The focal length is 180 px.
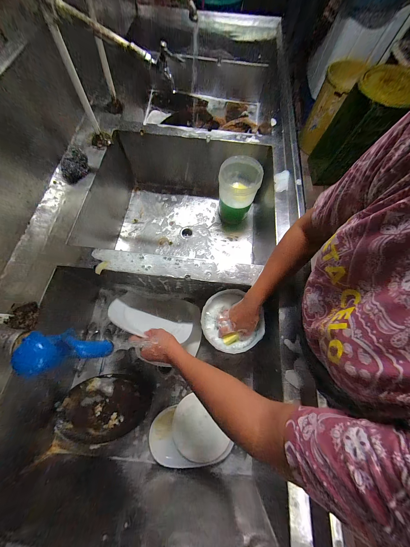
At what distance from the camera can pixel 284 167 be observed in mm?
638

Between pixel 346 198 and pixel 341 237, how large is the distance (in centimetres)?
8.1

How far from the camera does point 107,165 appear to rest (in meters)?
0.767

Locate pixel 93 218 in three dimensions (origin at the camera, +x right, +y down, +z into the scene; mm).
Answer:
(-424, -208, 682)

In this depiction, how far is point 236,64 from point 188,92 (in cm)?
29.4

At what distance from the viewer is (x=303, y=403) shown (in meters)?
0.381

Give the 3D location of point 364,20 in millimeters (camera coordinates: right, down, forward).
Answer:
(1313, -2080, 1478)

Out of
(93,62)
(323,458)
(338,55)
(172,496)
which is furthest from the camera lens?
(338,55)

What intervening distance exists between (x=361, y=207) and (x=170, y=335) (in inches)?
16.70

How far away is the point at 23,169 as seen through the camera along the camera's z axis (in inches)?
20.24

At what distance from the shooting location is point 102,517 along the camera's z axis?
36.7 cm

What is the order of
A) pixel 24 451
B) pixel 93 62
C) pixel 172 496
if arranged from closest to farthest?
pixel 172 496, pixel 24 451, pixel 93 62

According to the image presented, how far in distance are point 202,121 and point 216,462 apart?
1.461 m

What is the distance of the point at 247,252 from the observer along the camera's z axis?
0.809m

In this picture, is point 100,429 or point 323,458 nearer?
point 323,458

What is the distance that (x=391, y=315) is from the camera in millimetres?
172

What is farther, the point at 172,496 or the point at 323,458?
the point at 172,496

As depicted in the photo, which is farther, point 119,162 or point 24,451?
point 119,162

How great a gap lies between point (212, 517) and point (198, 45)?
1630 mm

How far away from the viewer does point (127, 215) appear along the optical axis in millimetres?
863

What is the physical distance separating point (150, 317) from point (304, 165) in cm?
224.0

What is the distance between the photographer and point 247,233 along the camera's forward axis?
84.9cm

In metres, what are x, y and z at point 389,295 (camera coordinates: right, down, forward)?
(0.186, 0.022, 0.181)
